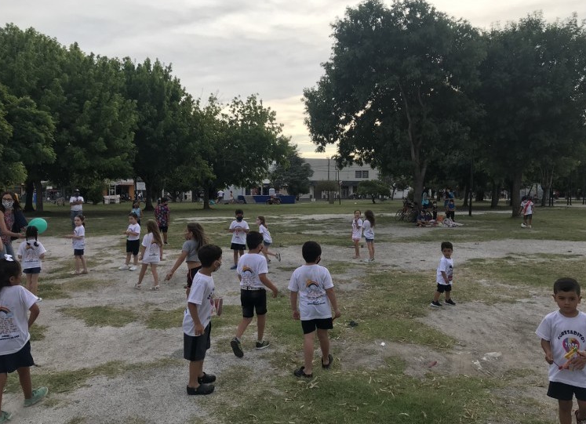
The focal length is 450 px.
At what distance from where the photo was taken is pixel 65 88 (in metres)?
29.9

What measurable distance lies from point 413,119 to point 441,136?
1.97 metres

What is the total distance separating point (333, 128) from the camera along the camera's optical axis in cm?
2817

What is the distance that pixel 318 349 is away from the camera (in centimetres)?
577

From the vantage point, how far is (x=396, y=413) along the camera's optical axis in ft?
13.5

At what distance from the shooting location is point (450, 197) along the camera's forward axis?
2520 centimetres

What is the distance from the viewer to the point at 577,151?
30.4m

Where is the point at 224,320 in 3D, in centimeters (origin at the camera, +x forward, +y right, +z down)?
(706, -107, 169)

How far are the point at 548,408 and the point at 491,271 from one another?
23.9 ft

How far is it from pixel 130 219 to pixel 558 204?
200ft

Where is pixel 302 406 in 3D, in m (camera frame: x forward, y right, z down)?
(4.27, 0.09, 1.84)

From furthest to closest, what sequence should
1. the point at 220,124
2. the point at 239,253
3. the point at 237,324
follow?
the point at 220,124 → the point at 239,253 → the point at 237,324

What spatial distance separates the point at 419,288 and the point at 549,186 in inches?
1945

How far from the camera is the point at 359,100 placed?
24.7m

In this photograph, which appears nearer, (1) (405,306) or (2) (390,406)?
(2) (390,406)

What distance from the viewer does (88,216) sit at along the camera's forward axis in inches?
1273

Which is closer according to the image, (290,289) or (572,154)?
(290,289)

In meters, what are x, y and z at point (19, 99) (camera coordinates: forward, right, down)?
(24.98, -15.11, -6.19)

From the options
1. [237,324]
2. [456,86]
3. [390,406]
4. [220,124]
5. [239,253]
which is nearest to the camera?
[390,406]

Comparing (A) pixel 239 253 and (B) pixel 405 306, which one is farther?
(A) pixel 239 253

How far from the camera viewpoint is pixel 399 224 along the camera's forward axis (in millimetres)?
25978

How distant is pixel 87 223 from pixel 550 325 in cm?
2596

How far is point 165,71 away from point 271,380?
39618 millimetres
